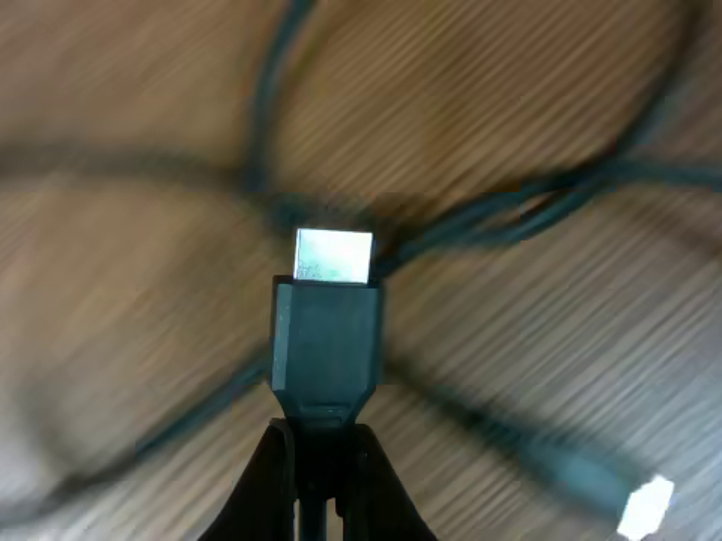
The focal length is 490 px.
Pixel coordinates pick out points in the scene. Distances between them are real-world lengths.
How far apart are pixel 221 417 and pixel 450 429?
0.187ft

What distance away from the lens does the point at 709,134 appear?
14.3 cm

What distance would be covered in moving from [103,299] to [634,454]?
140 millimetres

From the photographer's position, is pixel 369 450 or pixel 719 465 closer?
pixel 369 450

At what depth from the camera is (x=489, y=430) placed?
125 mm

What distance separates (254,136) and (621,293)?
106mm

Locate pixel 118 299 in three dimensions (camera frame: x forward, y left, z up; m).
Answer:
(0.121, 0.063, -0.008)

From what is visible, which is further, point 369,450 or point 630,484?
point 630,484

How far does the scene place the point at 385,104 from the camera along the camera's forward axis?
0.136 m

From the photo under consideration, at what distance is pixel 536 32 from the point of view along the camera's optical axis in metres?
0.144

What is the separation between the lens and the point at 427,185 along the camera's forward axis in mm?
134

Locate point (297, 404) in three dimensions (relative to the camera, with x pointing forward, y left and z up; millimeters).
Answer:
(86, 11, -24)

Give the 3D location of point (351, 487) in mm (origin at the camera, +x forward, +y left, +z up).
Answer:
(75, 2, -34)

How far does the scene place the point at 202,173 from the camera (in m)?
0.129

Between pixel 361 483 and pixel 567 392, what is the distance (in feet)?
0.257

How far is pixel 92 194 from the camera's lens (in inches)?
4.92

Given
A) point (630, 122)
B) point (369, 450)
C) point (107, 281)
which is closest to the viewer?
point (369, 450)

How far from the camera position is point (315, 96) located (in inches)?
5.31

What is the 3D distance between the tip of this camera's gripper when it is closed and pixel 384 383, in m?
0.033

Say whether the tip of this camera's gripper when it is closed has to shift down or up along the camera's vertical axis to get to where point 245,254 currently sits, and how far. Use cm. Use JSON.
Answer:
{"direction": "up", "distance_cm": 3.9}

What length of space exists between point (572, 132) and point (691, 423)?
82 millimetres

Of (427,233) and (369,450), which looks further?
(427,233)

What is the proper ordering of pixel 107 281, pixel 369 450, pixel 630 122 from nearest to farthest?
pixel 369 450 → pixel 107 281 → pixel 630 122

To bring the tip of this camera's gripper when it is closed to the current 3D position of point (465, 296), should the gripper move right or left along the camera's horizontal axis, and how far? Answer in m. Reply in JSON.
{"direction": "right", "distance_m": 0.035}

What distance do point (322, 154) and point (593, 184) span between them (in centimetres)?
7.4

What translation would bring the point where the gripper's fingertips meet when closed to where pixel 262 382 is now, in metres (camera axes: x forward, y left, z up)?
(0.027, 0.017, 0.006)

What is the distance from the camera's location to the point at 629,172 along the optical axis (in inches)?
5.49
